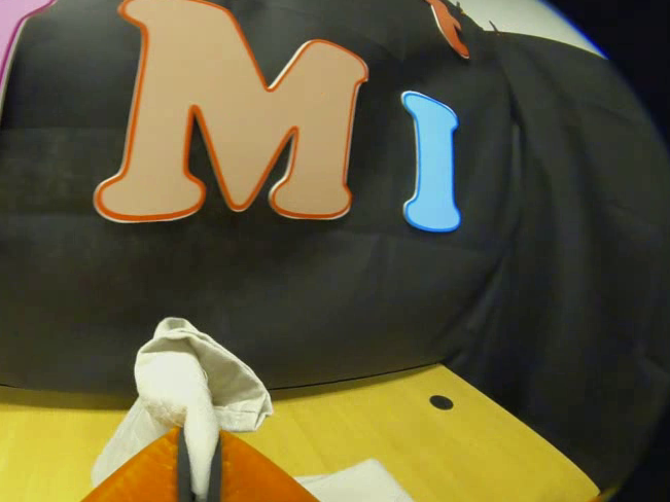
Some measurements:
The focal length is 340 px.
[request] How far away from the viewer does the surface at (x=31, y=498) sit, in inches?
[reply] 5.2 inches.
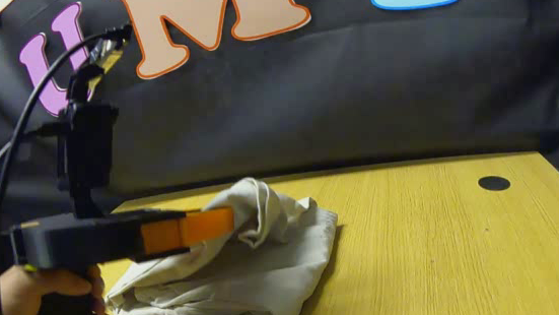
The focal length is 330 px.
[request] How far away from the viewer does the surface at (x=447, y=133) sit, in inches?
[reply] 22.0 inches.
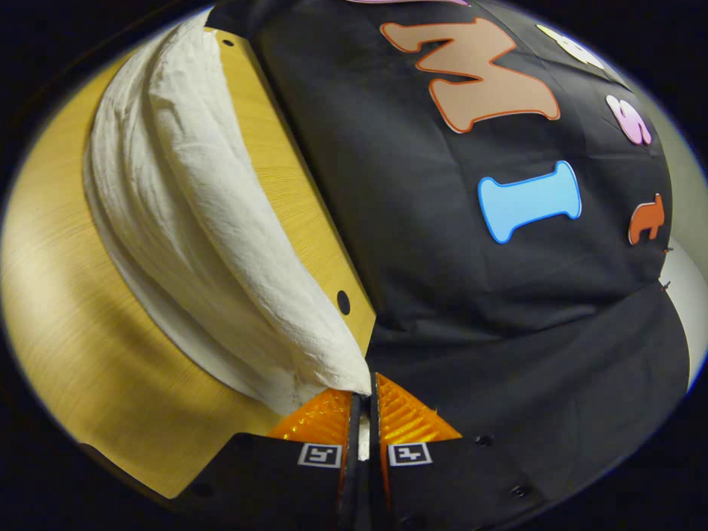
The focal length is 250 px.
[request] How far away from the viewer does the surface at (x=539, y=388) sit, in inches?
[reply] 18.6 inches.
